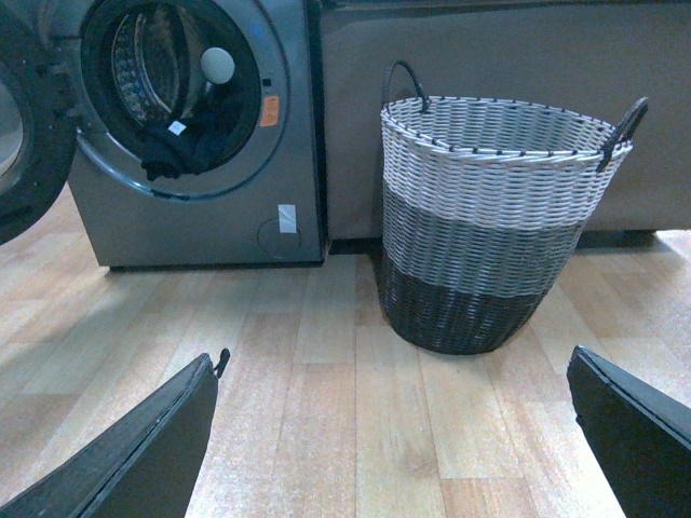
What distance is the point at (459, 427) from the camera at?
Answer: About 71.3 cm
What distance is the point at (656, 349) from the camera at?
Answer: About 86.8 cm
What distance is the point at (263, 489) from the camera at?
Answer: About 61.9 cm
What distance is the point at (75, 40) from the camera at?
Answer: About 86.5 cm
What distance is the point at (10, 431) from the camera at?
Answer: About 72.5 cm
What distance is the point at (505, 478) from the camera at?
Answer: About 63.0 cm
